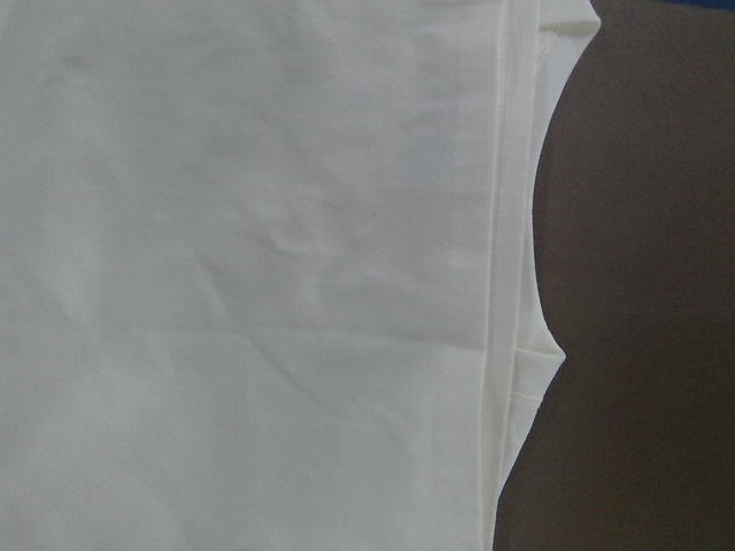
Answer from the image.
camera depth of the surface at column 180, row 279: 0.258 m
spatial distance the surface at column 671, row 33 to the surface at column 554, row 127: 0.076 m
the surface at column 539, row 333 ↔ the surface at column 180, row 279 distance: 0.175 m
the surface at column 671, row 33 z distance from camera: 0.264 m
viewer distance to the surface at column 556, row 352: 0.255 m
